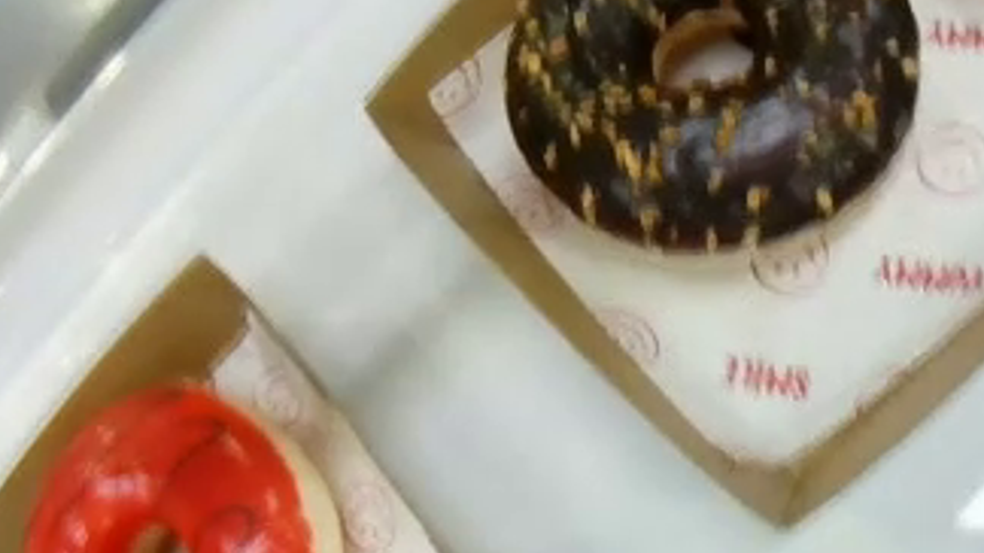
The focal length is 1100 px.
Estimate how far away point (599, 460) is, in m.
0.24
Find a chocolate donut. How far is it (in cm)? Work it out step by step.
Pixel: (745, 159)
Edges: (508, 69), (915, 69)
Apparent size = 915 - 508 = 407 px
Actual size ≈ 9.1 cm
Depth = focal length × actual size / apparent size = 1100 × 9.1 / 407 = 24.6 cm
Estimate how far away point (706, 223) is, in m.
0.23
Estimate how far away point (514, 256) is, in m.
0.25
